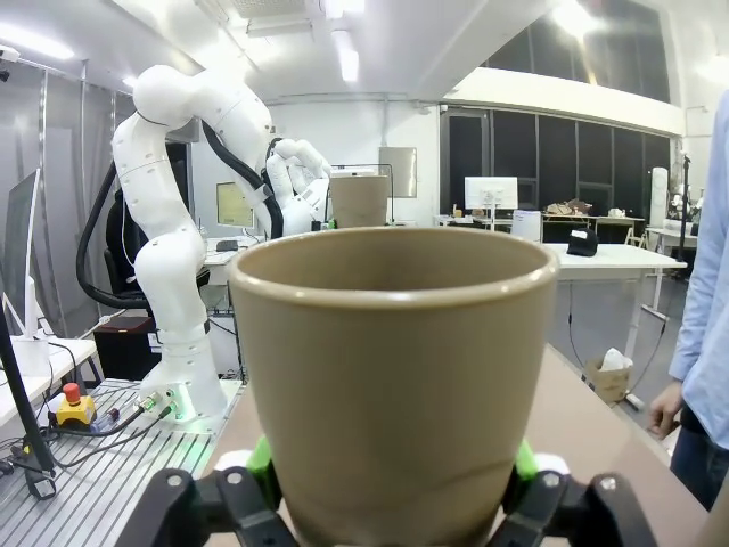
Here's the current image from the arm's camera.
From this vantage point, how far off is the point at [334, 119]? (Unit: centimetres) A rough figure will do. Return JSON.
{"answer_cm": 553}
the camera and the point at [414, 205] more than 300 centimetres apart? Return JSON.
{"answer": true}
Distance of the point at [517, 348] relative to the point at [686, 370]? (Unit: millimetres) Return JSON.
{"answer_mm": 784}
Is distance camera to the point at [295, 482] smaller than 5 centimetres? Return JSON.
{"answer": false}
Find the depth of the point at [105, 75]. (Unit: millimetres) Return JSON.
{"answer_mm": 3143}
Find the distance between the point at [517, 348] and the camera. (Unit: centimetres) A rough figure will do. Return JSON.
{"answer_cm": 7}
